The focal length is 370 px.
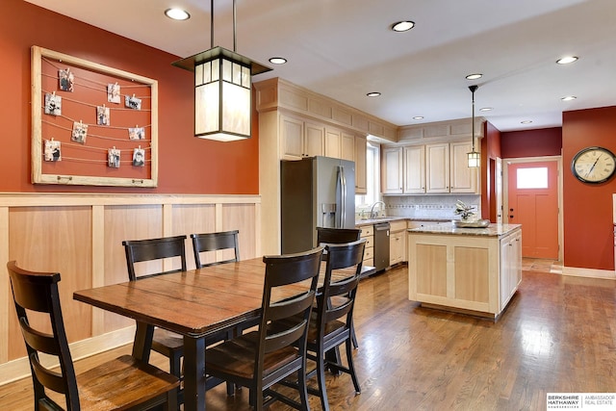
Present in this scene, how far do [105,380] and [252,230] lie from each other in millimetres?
2917

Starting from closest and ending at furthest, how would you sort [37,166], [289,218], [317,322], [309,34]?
[317,322]
[37,166]
[309,34]
[289,218]

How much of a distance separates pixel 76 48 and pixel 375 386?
3289 mm

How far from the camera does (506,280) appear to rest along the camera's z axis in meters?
3.95

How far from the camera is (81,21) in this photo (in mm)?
2861

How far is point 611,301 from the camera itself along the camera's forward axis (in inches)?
170

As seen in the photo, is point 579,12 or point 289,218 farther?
point 289,218

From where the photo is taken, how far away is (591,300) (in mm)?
4383

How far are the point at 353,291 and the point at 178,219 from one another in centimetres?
202

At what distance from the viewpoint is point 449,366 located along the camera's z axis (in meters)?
2.72

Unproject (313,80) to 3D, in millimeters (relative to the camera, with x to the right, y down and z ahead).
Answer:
(62, -1458, 4328)

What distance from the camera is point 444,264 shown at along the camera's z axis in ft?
12.8

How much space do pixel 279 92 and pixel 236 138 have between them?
2548mm

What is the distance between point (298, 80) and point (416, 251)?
2.37 metres

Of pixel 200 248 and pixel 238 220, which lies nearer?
pixel 200 248

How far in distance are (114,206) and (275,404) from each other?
202cm

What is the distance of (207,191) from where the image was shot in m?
3.84

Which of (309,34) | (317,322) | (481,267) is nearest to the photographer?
(317,322)

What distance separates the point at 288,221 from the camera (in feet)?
14.7

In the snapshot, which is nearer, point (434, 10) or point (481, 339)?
point (434, 10)

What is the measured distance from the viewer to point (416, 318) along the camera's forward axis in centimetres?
381

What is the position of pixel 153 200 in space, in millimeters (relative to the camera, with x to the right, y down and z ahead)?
(-1378, -43, 3314)

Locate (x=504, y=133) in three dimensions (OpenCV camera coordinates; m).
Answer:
(4.04, -1.48, 7.62)
